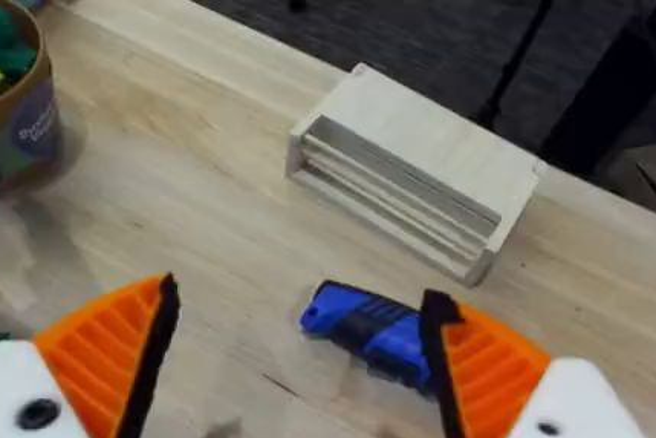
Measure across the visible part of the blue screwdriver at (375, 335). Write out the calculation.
Actual span ≈ 4.7 cm
Edge pixels: (364, 360), (392, 299)
Apparent span = √((392 − 364)² + (360 − 299)²) = 67 px
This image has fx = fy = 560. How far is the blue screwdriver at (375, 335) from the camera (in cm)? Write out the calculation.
Distance from the camera = focal length × actual span / apparent span = 560 × 4.7 / 67 = 39.3 cm
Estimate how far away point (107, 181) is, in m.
0.469
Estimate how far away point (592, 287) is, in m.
0.459
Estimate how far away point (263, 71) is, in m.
0.553
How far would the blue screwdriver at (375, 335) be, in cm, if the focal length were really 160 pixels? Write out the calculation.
Distance from the camera = focal length × actual span / apparent span = 160 × 4.7 / 67 = 11.2 cm
